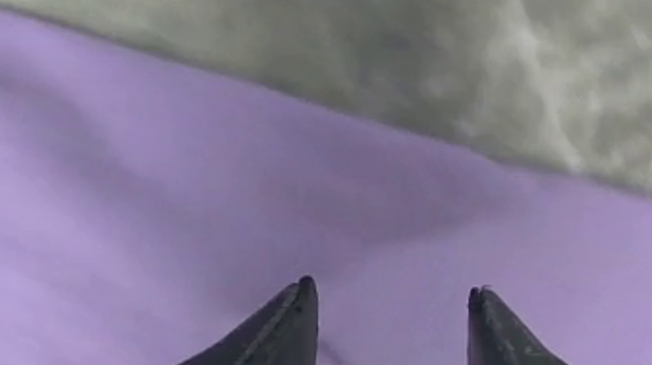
viewer distance to the lavender cloth at x=43, y=207 ... 16 centimeters
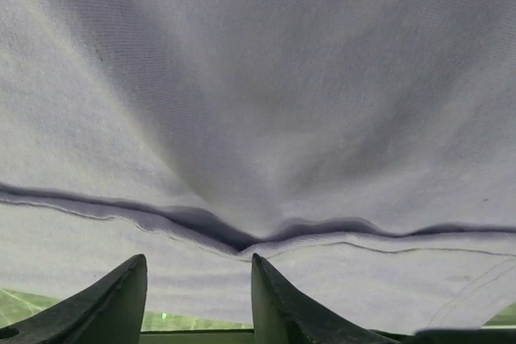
viewer distance to the cloth at x=324, y=129 ... 13 centimeters
